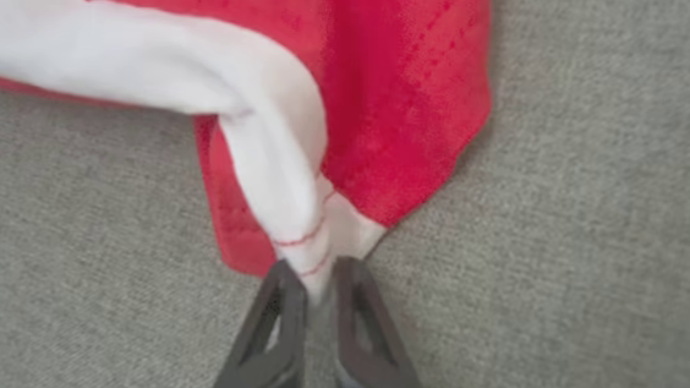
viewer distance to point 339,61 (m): 0.101
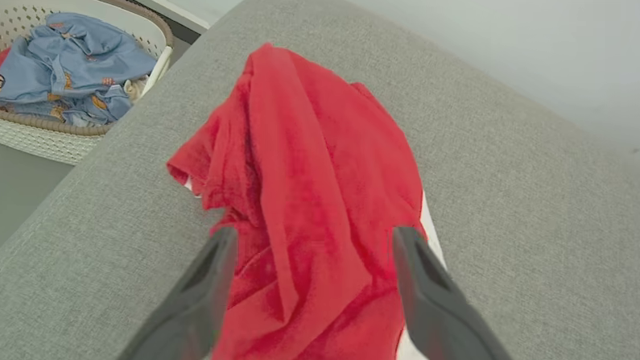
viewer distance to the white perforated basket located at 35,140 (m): 0.492
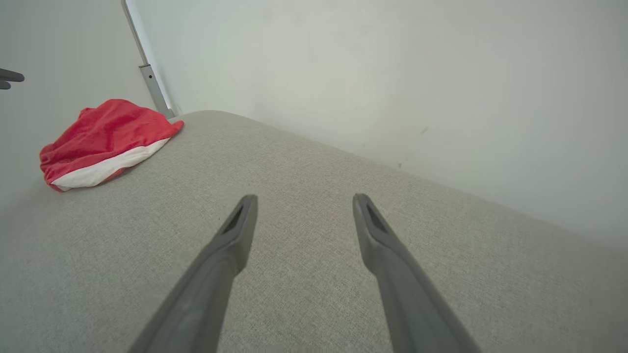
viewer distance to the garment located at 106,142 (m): 0.372
